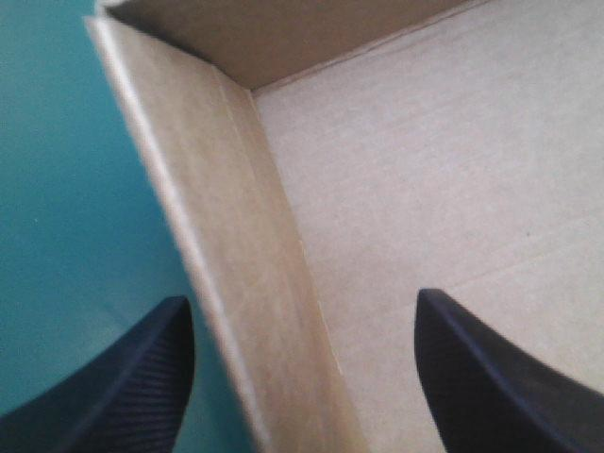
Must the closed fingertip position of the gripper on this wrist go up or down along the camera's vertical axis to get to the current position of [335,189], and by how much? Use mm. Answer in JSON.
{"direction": "up", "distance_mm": 37}

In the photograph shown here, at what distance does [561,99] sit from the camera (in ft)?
0.605

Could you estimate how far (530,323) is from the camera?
189 mm

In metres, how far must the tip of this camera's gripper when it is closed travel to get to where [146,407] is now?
0.044

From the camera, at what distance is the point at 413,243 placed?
0.189 metres

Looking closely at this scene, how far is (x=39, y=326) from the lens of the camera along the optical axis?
19.7cm

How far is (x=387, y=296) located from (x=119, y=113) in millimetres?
132

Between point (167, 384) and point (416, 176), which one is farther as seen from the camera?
point (416, 176)

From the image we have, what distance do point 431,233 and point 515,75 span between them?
7.0 centimetres

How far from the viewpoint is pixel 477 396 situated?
0.083 meters

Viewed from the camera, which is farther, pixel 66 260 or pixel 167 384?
pixel 66 260

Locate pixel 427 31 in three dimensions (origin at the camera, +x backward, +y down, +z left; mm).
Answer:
(-185, -68, -51)

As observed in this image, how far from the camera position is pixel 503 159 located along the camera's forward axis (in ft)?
0.612

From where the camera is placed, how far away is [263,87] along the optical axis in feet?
0.618

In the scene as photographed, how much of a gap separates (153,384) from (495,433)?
0.062 m

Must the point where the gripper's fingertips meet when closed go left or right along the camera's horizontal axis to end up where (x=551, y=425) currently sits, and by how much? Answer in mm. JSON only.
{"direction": "right", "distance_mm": 32}

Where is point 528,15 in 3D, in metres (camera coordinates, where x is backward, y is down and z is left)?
(-0.183, -0.073, -0.089)

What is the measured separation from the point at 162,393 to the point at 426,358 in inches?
2.34

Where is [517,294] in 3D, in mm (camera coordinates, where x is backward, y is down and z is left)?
(-189, 37, -88)

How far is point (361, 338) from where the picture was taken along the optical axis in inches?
7.54

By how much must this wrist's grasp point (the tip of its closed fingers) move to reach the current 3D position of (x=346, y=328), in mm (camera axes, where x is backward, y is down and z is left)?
(-72, 20, -18)

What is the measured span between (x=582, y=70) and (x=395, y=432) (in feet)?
0.533

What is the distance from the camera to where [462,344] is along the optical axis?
0.291 feet

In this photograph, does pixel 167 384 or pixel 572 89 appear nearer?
pixel 167 384

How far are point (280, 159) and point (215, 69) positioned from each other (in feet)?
0.175
